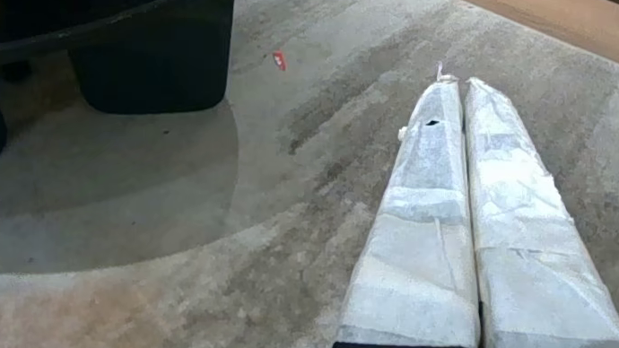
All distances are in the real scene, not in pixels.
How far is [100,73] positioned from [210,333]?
486 mm

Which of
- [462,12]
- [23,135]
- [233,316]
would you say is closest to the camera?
[233,316]

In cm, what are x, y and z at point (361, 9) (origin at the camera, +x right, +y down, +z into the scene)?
(12.3, -39.5, 136.8)

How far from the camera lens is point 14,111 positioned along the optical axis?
1.102 meters

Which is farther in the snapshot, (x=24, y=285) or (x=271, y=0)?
(x=271, y=0)

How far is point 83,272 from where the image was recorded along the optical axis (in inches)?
34.63

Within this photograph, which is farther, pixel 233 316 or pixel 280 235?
pixel 280 235

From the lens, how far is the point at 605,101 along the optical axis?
1.144 meters

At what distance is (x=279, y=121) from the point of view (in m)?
1.092

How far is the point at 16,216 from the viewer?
37.32 inches

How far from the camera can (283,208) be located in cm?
95.1

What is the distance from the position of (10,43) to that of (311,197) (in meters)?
0.536

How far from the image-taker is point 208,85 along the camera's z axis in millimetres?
1074

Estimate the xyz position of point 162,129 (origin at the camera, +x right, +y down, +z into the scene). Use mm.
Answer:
(-253, -81, 1075)

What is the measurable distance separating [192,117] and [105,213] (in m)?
0.242

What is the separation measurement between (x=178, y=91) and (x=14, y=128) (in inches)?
10.76

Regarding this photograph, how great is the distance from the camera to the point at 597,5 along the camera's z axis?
143.2cm

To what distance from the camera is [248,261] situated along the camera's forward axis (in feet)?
2.899

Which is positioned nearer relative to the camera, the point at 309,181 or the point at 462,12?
the point at 309,181

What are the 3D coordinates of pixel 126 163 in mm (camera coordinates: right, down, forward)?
(-296, -20, 1021)

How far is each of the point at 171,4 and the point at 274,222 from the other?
434 millimetres

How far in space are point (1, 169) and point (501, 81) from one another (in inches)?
36.00

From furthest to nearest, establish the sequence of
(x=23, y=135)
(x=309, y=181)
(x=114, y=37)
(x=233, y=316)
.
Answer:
(x=23, y=135), (x=309, y=181), (x=233, y=316), (x=114, y=37)
